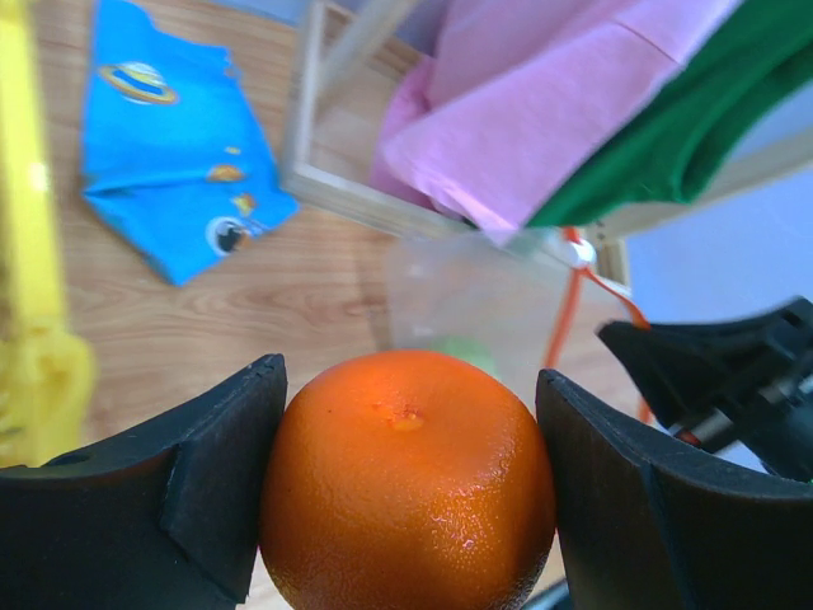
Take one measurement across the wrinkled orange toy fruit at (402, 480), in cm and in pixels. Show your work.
True span ≈ 6.4 cm
Edges: (266, 480), (551, 480)
Span in the image = 551 - 266 = 285 px
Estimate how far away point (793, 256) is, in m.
0.704
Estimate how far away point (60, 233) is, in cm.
38.8
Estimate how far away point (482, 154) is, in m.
0.353
